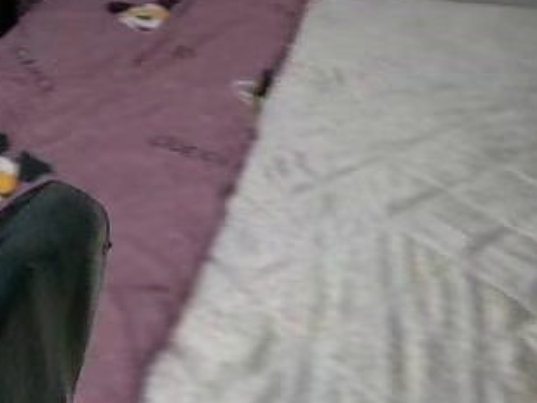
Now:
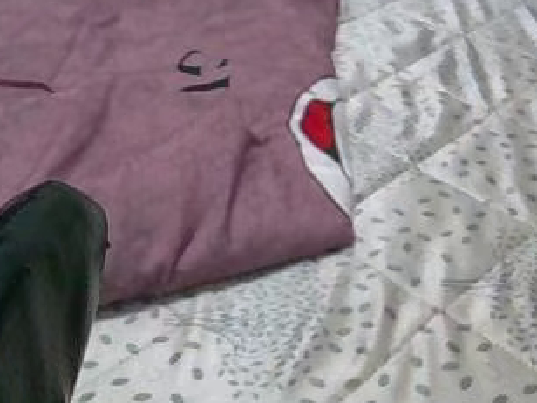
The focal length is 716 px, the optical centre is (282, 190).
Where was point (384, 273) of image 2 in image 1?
out of view
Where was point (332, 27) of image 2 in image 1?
[168, 322]
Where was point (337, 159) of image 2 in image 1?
out of view
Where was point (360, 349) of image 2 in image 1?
out of view
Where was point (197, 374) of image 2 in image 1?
out of view
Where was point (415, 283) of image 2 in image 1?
out of view
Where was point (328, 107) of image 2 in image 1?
out of view
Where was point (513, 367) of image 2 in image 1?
out of view
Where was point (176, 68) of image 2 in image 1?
out of view
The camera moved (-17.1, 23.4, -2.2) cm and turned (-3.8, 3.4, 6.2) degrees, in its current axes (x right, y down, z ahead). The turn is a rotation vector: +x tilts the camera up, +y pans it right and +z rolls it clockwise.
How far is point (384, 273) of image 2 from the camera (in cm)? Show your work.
Match in image 1: out of view, so can't triangulate
Estimated depth ≈ 41.6 cm
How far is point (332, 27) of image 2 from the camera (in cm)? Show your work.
Match in image 1: (168, 322)
Lens distortion: small
Without the rotation = (168, 322) rotated by (3.8, -3.4, -6.2) degrees = (138, 288)
Shift in y = 288 - 27 = 261 px
Pixels from centre = 288 - 190 = 98 px
Depth = (focal length * move down - pixels from centre * move ahead) / shift = (716 * 23.4 - 98 * (-2.2)) / 261 = (16754.4 - (-215.6)) / 261 = 16970 / 261 = 65.0 cm
